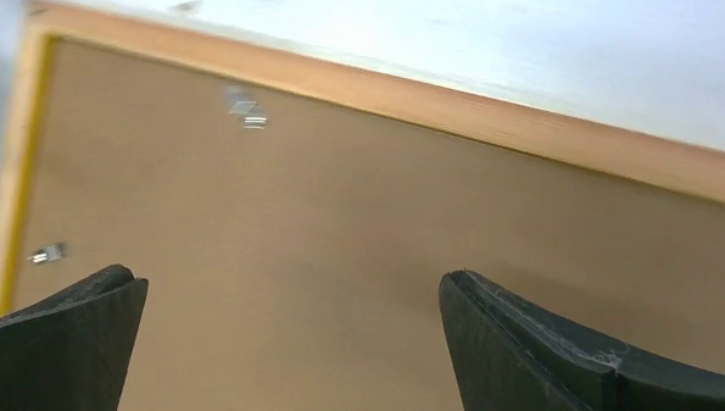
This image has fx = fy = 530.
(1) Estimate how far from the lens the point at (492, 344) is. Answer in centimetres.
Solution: about 11.4 centimetres
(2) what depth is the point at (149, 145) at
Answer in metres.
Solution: about 0.237 metres
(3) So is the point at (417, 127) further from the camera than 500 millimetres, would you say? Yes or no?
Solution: no
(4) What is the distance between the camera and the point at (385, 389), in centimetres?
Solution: about 22.1 centimetres
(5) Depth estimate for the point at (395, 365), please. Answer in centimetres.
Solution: about 21.9 centimetres
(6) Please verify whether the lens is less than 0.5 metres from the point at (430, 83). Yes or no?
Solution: yes
